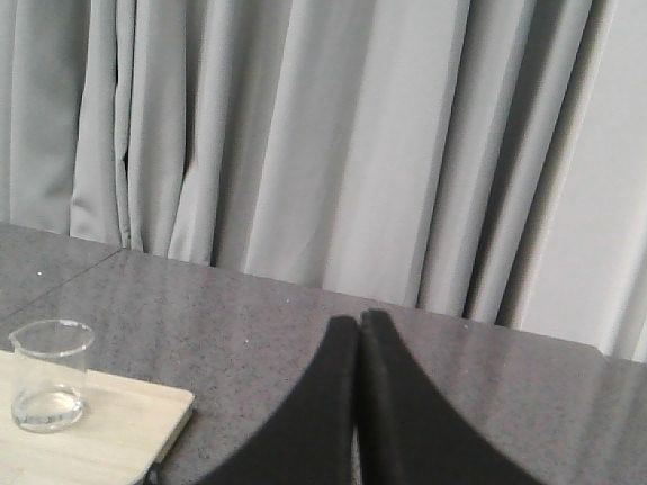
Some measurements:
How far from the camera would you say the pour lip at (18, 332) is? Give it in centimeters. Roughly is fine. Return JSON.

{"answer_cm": 37}

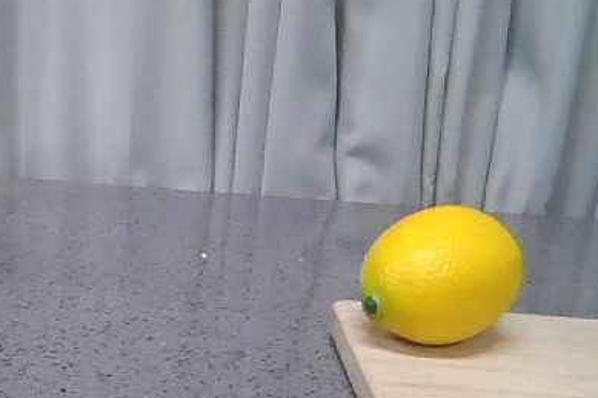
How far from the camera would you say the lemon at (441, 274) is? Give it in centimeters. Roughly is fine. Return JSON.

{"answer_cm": 35}

